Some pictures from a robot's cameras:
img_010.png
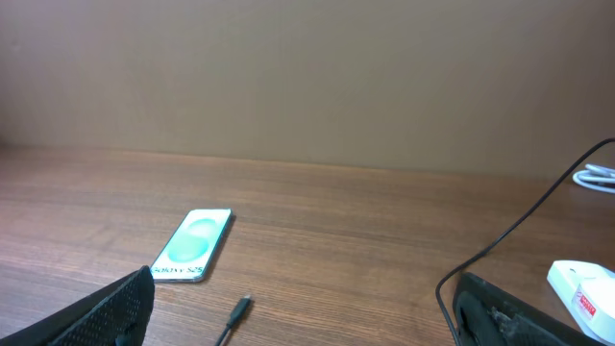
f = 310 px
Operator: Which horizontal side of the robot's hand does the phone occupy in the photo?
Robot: Left
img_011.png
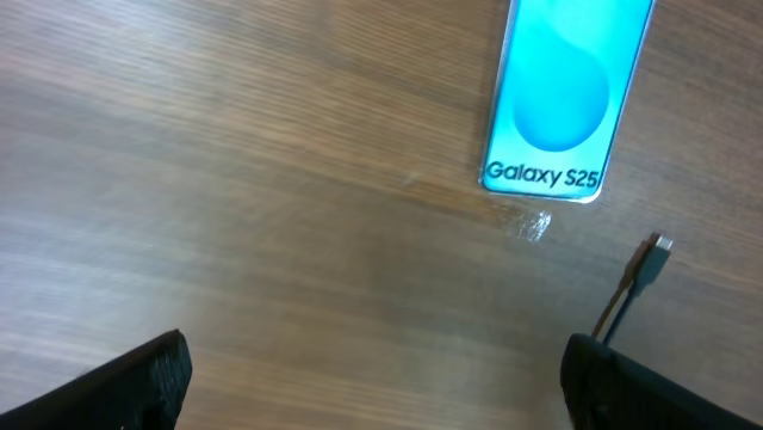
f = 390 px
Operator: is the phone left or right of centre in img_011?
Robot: Right
